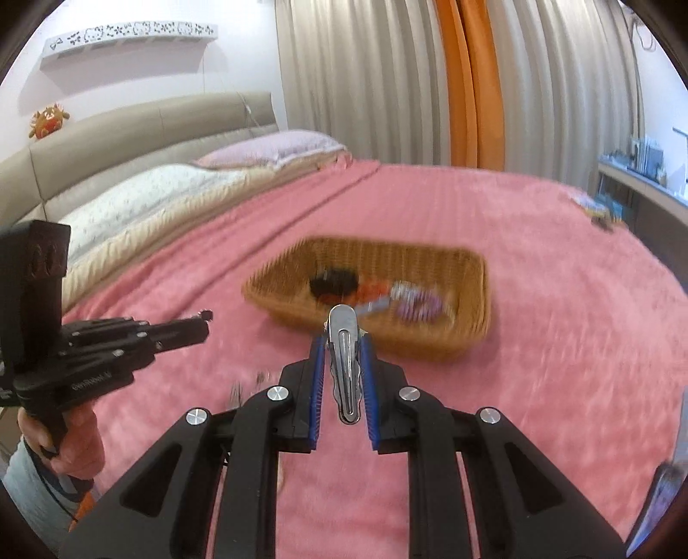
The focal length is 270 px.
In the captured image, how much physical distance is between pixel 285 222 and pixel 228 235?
14.9 centimetres

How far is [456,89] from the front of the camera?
1.402m

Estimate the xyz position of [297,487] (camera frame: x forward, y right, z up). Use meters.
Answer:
(0.163, -0.037, -0.167)

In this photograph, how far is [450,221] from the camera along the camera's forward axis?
0.586m

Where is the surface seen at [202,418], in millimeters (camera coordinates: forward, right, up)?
(62, -41, -41)

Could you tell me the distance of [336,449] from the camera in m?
0.193

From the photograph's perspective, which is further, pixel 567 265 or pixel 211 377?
pixel 567 265

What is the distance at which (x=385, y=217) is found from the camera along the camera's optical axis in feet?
2.110

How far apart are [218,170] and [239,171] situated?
0.742 ft

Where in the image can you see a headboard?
(128, 141)

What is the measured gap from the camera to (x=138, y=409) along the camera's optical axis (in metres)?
0.219

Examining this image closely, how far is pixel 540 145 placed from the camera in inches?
53.01

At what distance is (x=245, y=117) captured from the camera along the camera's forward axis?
53.51 inches

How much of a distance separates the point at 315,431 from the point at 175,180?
796 millimetres

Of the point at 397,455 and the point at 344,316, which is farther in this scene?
the point at 397,455

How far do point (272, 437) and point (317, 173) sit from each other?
3.894 feet

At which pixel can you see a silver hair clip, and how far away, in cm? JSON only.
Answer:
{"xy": [342, 357], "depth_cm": 11.9}

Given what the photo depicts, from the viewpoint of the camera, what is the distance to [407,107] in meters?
1.614

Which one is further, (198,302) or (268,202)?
(268,202)
